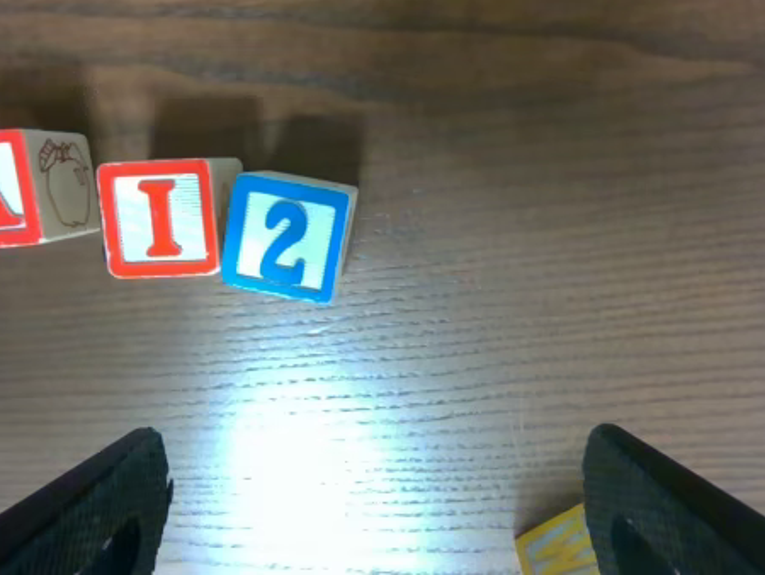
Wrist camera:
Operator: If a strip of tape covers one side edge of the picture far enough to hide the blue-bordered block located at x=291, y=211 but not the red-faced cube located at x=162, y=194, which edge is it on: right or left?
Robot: right
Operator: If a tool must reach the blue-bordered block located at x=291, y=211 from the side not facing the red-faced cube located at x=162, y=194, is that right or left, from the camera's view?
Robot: right
